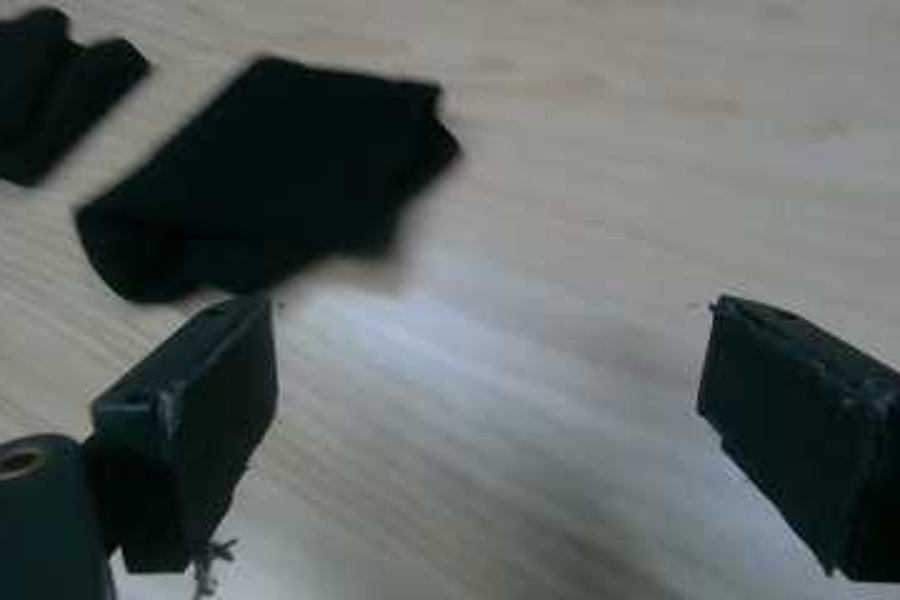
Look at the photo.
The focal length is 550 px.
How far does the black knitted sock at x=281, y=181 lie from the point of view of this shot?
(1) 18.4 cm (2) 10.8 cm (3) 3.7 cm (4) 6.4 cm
(1) 18.4 cm
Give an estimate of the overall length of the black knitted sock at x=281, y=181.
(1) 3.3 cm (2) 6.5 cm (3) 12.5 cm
(3) 12.5 cm
